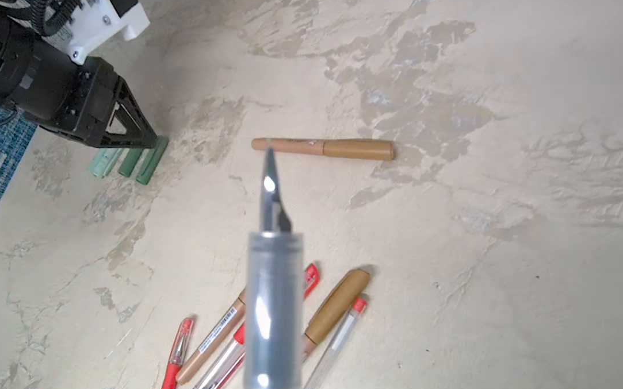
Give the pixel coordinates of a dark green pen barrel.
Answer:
(272, 330)

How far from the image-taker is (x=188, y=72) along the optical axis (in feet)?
1.607

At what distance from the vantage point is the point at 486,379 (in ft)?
0.737

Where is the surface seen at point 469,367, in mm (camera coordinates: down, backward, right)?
(96, -231, 92)

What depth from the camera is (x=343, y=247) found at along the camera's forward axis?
297 millimetres

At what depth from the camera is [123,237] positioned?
1.317 feet

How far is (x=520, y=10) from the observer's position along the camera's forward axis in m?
0.337

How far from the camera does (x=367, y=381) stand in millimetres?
245

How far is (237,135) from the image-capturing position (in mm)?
401

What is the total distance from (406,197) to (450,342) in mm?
101

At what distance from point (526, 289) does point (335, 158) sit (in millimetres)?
167

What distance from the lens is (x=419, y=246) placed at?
0.276 m

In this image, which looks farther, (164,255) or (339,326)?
(164,255)

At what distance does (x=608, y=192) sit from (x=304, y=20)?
0.314 meters

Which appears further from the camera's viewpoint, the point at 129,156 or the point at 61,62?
the point at 129,156

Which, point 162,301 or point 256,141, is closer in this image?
point 162,301

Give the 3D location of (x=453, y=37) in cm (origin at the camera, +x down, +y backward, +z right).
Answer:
(-11.9, -35.1, 11.3)

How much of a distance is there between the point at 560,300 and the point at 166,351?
0.935 ft
